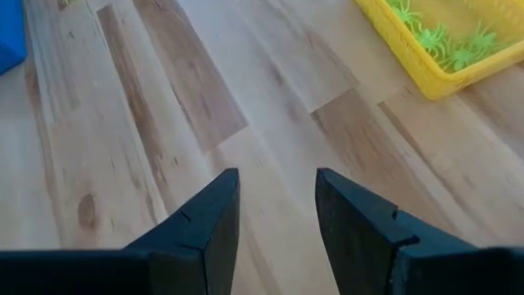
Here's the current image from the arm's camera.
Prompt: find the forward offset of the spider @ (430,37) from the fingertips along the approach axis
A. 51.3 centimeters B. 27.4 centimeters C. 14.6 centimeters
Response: C.

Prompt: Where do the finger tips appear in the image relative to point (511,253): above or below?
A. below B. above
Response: B.

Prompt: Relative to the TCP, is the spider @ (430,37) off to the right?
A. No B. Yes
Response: B.

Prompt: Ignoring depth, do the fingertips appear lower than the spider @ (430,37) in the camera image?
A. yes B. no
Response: A.

